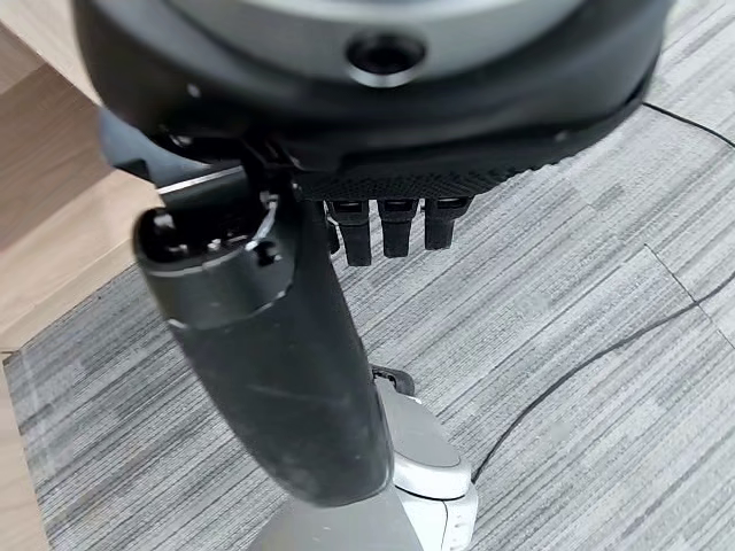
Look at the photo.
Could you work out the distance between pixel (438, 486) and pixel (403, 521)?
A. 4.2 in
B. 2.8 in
B
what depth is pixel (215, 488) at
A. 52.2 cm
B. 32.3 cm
A
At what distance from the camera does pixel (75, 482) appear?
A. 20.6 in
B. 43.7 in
A
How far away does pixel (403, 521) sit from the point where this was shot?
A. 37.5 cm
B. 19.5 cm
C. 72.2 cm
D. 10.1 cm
B
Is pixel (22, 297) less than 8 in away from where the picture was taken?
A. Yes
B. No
B
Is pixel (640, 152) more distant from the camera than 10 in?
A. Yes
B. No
A
